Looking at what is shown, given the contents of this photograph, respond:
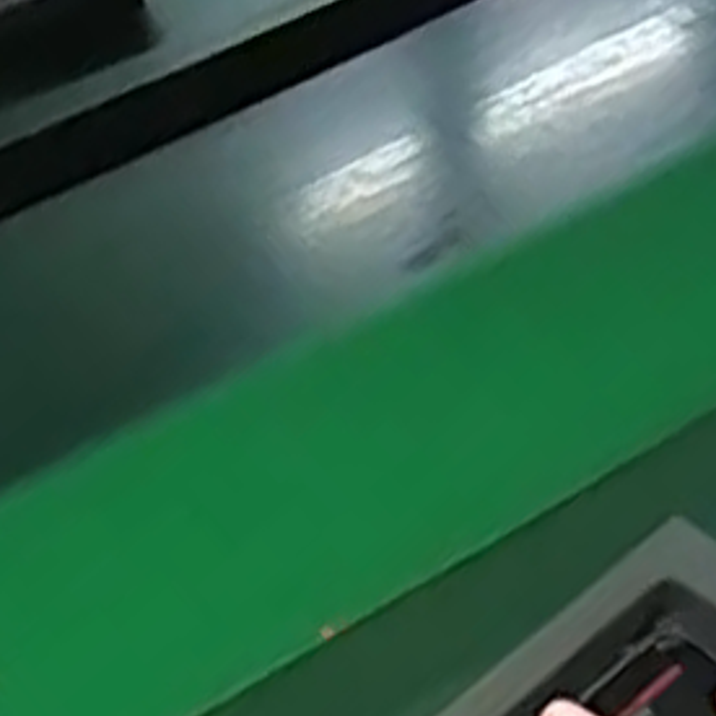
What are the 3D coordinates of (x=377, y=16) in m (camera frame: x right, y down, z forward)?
(0.010, -0.173, 0.836)

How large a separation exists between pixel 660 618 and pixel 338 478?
0.261m

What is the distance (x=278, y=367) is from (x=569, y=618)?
264 mm

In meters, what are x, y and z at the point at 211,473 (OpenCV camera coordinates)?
(-0.062, 0.048, 0.687)

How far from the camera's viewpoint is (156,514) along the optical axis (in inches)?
26.34

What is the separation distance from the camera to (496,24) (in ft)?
5.026

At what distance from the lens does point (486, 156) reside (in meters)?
1.583

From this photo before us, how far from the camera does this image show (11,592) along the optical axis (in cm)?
62.1

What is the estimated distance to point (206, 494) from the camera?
2.239ft

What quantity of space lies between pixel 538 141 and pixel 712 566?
1136 mm

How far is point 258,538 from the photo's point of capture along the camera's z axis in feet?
2.253

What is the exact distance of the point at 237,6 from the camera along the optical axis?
1.162 meters

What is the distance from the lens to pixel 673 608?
18.59 inches

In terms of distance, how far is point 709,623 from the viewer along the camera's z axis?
1.528 feet

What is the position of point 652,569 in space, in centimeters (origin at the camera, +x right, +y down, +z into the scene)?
(8.4, 6.0, 47.8)
